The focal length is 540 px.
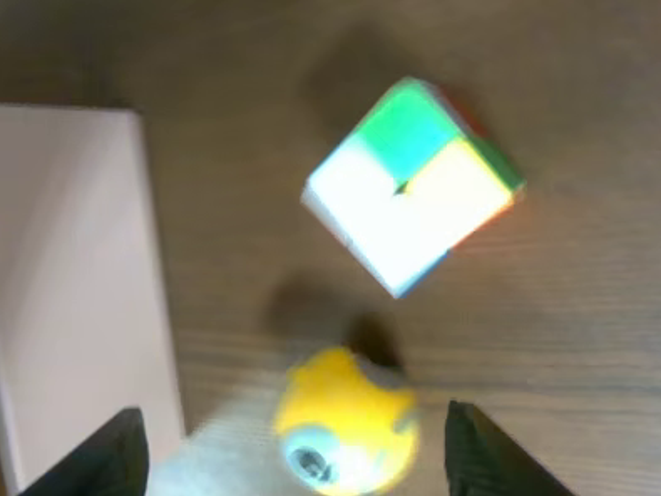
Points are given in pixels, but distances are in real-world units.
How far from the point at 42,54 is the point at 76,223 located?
114 mm

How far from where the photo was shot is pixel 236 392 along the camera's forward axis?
0.280 m

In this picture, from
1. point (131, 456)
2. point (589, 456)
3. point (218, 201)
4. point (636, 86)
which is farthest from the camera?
point (218, 201)

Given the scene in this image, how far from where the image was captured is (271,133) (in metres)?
0.242

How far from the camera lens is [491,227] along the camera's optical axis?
0.697 feet

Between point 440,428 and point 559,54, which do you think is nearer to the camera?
point 559,54

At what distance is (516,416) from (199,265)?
0.523 ft

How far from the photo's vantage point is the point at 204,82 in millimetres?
250

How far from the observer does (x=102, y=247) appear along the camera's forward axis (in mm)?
262

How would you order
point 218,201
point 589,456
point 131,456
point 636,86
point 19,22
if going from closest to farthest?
point 131,456, point 636,86, point 589,456, point 218,201, point 19,22

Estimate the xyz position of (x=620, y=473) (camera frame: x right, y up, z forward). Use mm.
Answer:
(107, -83, 212)

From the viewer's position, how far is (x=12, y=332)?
213mm

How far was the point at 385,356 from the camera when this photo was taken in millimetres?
241

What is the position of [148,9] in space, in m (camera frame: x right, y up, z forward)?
(-0.089, 0.117, 0.255)

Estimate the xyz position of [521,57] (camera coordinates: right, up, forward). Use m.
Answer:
(0.067, 0.067, 0.197)

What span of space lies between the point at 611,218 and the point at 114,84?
0.235 meters

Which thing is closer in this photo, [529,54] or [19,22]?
[529,54]

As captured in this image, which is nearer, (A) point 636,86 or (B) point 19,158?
(A) point 636,86

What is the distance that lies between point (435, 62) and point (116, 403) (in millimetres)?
211

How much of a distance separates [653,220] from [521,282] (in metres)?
0.048

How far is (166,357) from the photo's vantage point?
293 millimetres

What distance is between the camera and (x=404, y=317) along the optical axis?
23.4cm

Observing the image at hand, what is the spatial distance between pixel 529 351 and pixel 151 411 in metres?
0.187
